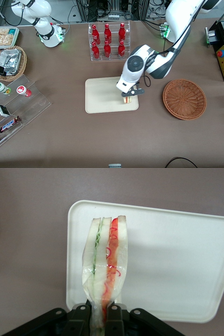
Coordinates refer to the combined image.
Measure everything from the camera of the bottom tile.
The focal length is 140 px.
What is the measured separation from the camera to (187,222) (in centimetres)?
29.4

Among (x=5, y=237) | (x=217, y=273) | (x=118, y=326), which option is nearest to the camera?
(x=118, y=326)

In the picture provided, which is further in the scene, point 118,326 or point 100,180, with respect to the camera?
point 100,180

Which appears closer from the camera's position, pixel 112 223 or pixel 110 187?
pixel 112 223

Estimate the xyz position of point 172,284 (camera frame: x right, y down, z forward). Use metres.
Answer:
(0.145, 0.075, 0.330)

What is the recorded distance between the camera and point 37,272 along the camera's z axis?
318 millimetres

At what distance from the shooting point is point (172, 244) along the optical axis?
0.305m

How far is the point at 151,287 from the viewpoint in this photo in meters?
0.331

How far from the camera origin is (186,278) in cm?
32.8

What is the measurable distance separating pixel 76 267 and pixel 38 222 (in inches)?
4.96

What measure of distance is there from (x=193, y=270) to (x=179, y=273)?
1.31 inches

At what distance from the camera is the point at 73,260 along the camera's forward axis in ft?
1.015

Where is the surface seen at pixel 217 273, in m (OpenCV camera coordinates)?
(0.253, 0.047, 0.326)

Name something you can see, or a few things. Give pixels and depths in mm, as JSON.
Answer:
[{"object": "wrapped sandwich", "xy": [105, 262], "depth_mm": 147}, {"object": "tray", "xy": [168, 255], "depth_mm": 311}]

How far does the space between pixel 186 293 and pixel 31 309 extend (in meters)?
0.394

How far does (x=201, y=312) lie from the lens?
35.3 centimetres

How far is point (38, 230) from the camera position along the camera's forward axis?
0.294 metres

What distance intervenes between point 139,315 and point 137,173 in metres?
0.267
